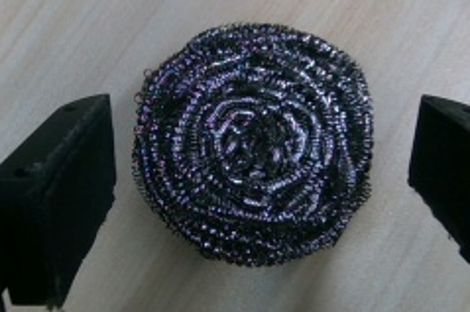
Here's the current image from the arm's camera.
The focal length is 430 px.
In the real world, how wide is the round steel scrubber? 5.3 centimetres.
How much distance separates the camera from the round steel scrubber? 9.2 centimetres.
